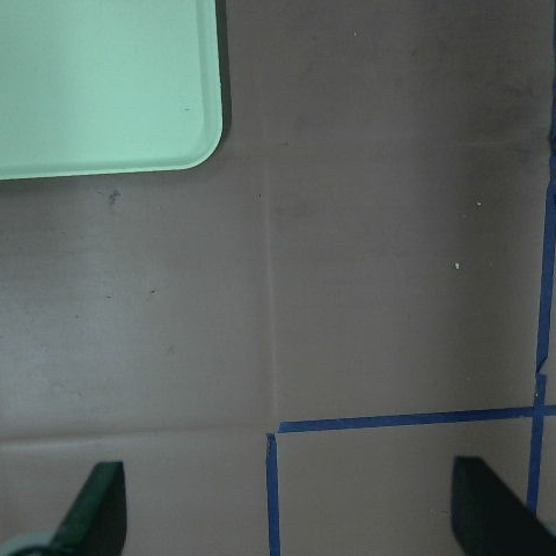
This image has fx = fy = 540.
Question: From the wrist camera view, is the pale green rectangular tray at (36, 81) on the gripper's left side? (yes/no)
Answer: yes

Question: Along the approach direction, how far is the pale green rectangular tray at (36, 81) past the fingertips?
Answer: 10.5 inches from the fingertips.

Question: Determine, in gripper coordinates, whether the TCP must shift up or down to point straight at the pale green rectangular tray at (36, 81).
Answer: Shift up.

